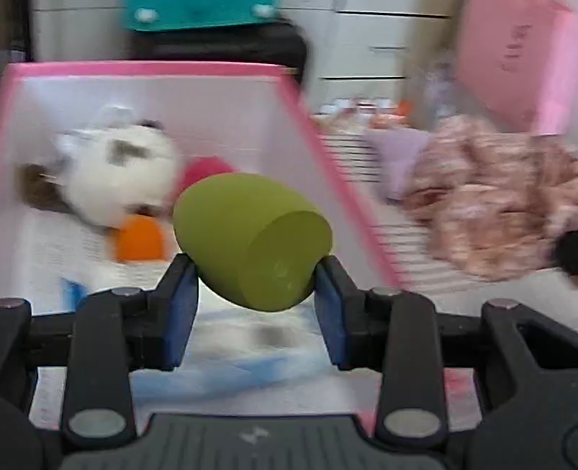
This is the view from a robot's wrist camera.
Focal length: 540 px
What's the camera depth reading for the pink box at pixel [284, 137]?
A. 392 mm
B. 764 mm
A

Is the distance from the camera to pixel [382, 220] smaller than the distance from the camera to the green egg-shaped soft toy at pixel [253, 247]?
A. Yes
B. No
B

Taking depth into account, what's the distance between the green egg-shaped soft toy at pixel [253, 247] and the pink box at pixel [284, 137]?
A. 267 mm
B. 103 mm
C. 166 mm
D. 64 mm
A

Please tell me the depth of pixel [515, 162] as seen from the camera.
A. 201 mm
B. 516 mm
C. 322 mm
A

